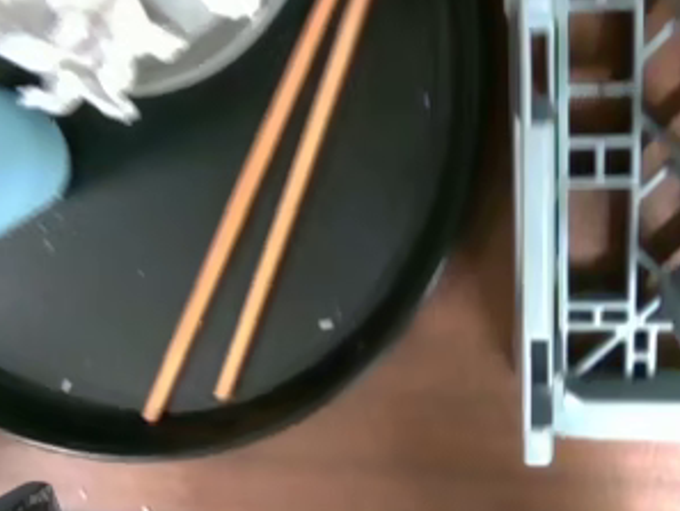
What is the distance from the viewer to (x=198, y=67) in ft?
1.00

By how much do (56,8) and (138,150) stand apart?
2.67 inches

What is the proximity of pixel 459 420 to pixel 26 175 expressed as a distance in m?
0.22

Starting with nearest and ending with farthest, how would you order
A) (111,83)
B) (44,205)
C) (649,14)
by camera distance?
(649,14), (111,83), (44,205)

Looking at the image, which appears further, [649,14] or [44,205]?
[44,205]

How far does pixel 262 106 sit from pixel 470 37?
0.09 metres

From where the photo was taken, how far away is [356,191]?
1.067 feet

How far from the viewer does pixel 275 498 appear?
38.7 cm

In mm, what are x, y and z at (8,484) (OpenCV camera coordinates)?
(-181, 126, 428)

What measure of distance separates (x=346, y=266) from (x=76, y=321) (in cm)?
14.1

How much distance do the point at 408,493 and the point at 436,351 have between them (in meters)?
0.08

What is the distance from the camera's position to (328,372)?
343 millimetres

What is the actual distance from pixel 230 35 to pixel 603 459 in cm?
24.8

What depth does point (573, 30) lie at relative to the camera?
28.3 cm

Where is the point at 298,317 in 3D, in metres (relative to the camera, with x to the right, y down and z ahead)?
(-0.018, 0.029, 0.348)

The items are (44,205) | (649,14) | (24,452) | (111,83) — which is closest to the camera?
(649,14)

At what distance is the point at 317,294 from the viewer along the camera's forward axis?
343mm

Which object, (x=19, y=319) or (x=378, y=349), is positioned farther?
(x=19, y=319)

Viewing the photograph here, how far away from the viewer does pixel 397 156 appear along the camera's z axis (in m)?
0.32

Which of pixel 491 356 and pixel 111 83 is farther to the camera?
pixel 491 356

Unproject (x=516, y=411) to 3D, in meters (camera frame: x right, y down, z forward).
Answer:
(0.083, 0.072, 0.340)

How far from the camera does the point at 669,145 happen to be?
0.27 metres

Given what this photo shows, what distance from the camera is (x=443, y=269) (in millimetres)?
308
